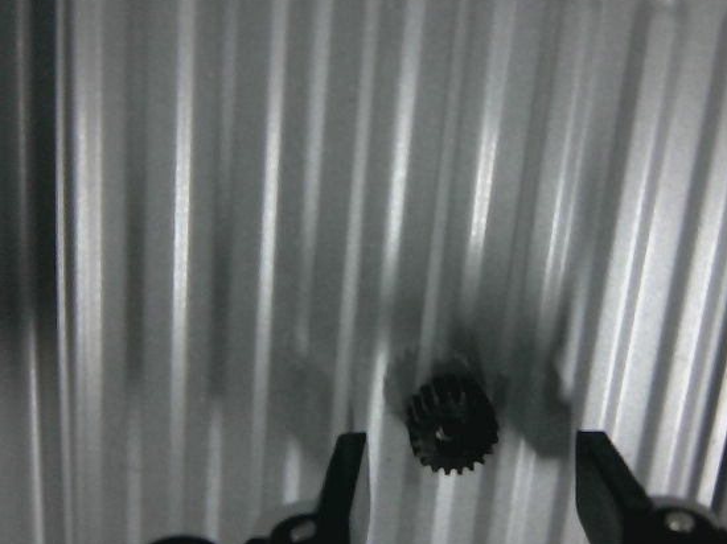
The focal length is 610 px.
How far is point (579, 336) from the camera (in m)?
0.154
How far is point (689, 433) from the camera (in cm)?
16.0
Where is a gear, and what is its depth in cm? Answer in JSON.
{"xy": [451, 419], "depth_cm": 14.5}
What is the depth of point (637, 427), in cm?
15.9
